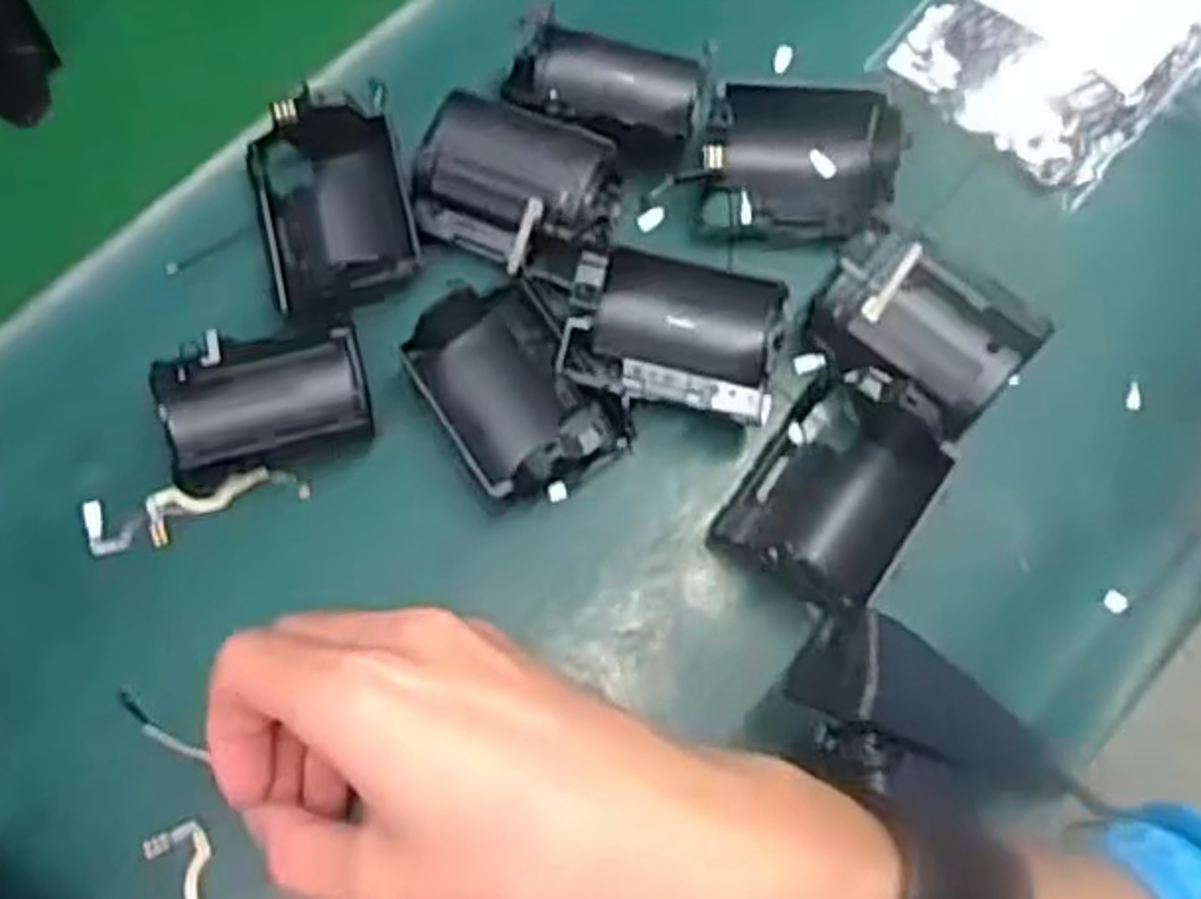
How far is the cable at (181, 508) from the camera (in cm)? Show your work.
Edge pixels: (84, 533), (308, 489)
Actual span ≈ 7.8 cm
Span in the image = √((308 − 84)² + (533 − 489)²) = 228 px
Focal length ≈ 1180 px
Depth = focal length × actual span ÷ span in the image = 1180 × 7.8 ÷ 228 = 40.4 cm
